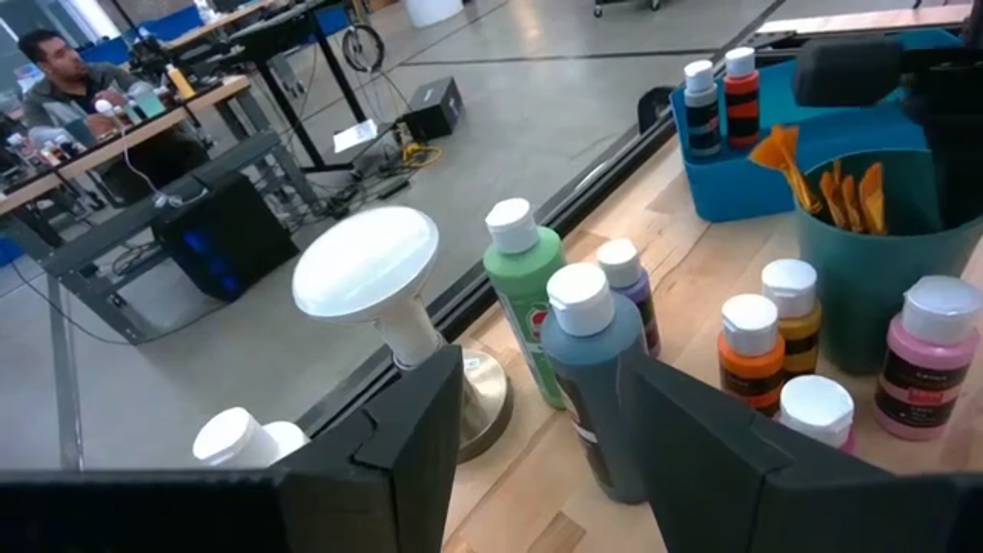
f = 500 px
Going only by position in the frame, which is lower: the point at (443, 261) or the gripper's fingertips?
the gripper's fingertips
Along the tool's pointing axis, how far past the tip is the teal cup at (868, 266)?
about 14.2 centimeters
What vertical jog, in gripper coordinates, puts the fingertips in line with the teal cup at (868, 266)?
2.3 centimeters down
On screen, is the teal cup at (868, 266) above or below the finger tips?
above
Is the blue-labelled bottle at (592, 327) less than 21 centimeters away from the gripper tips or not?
yes
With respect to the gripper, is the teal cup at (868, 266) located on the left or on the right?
right
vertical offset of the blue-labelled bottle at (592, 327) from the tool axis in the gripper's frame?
4.1 centimeters down
